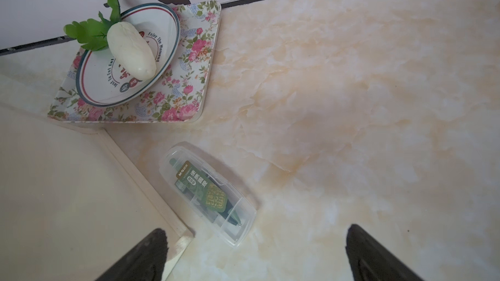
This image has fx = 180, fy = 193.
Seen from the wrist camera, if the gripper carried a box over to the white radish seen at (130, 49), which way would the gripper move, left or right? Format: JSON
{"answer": "left"}

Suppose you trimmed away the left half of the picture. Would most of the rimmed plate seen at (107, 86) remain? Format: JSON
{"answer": "no"}

